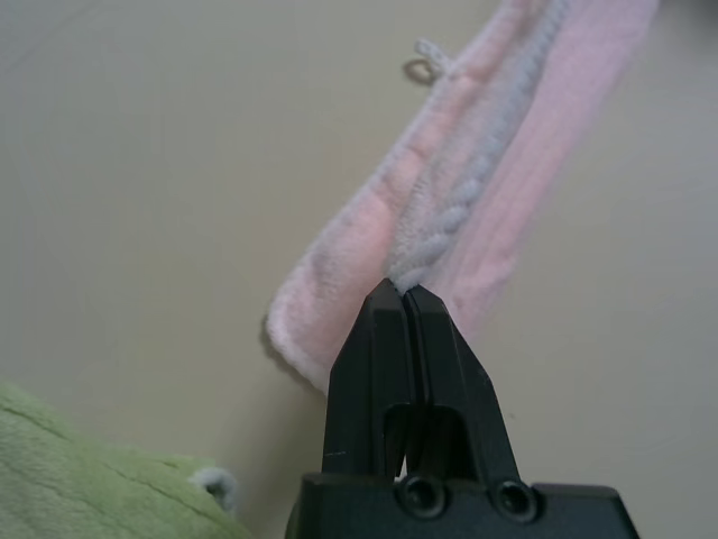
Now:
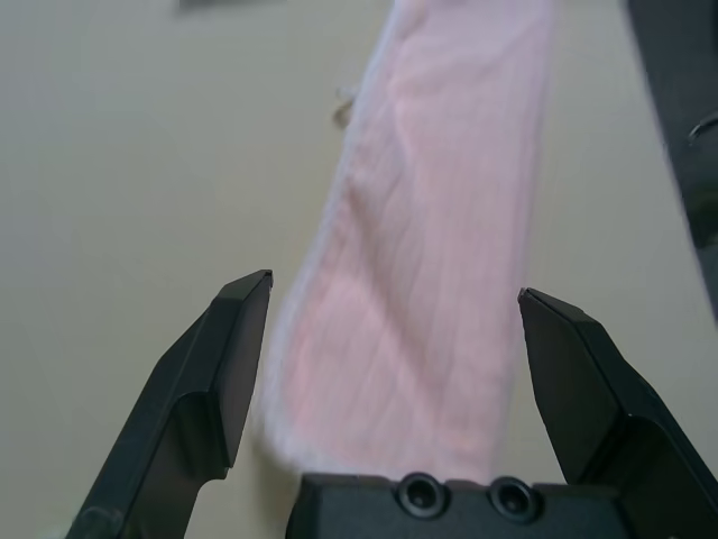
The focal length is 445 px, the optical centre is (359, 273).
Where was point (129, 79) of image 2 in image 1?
out of view
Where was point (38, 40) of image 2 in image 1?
out of view
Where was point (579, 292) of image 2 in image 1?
[580, 295]
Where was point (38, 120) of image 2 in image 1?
out of view
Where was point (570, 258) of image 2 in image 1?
[584, 265]
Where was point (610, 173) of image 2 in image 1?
[651, 204]
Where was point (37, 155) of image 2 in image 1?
out of view
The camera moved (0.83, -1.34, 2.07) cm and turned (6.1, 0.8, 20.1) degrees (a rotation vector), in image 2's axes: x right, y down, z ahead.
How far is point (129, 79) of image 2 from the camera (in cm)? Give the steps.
Match in image 1: out of view, so can't triangulate
Depth ≈ 37.9 cm
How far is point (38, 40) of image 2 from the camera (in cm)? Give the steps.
Match in image 1: out of view, so can't triangulate
Depth ≈ 43.8 cm
